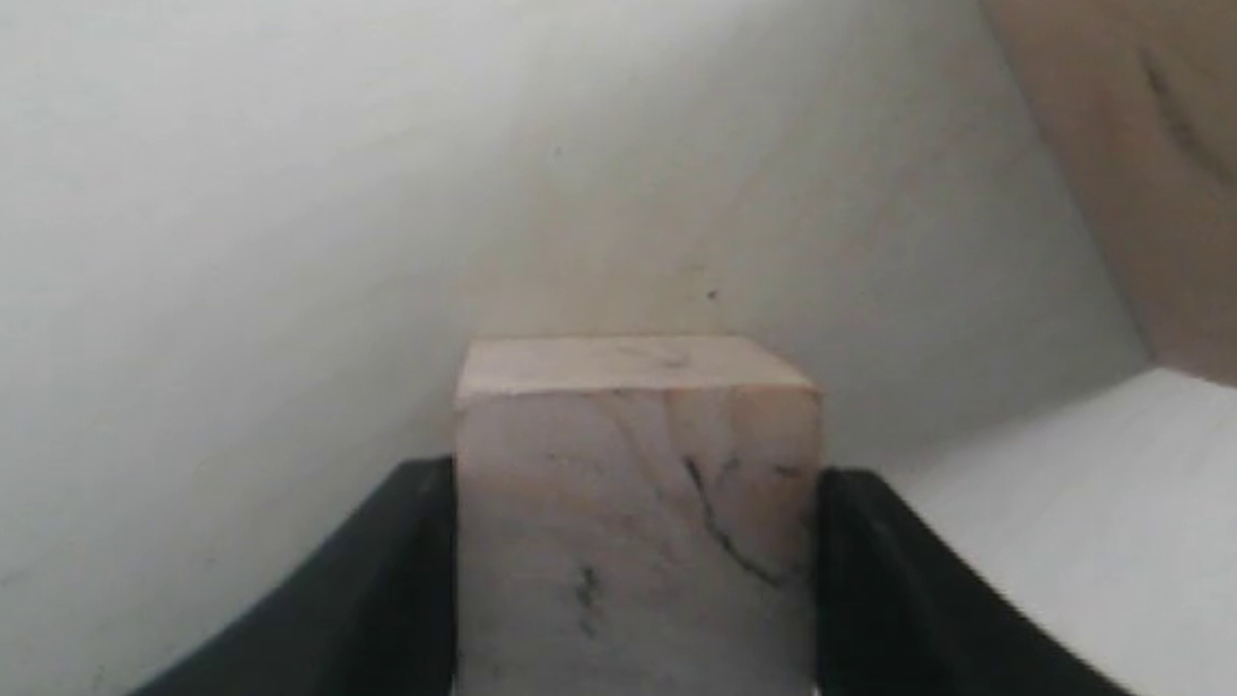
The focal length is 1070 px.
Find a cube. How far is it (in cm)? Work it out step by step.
Pixel: (638, 473)
Endpoints: (459, 539), (811, 539)
Size in pixels = 811 - 459 = 352 px
Physical size: about 3.7 cm
Distance = focal length * physical size / size in pixels = 1070 * 3.7 / 352 = 11.2 cm
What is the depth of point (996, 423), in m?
0.162
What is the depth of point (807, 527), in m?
0.114
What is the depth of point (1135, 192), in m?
0.143
